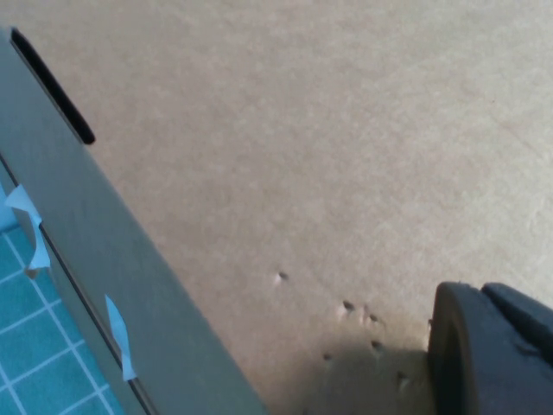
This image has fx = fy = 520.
**Looking at this photo, what's the depth of the spot at <440, 372>?
A: 12.4 in B: 4.3 in C: 7.3 in D: 21.2 in**
B

**Are the camera and the spot at <309, 294> separated by more than 3 in?
A: Yes B: No**
A

**Need to know the nearer one: the spot at <439, 377> or the spot at <500, 226>.
A: the spot at <500, 226> B: the spot at <439, 377>**
B

**I need the actual distance from the spot at <309, 294> to the spot at <472, 311>, not the on-screen one.
A: 1.4 in B: 0.8 in**
A

**How far away from the viewer does the spot at <178, 165> sit?
A: 10.7 in B: 5.5 in**
B

**How far are the spot at <500, 226> and the spot at <273, 393> from each other?
A: 0.7 in B: 3.1 in C: 6.6 in D: 1.5 in**
B

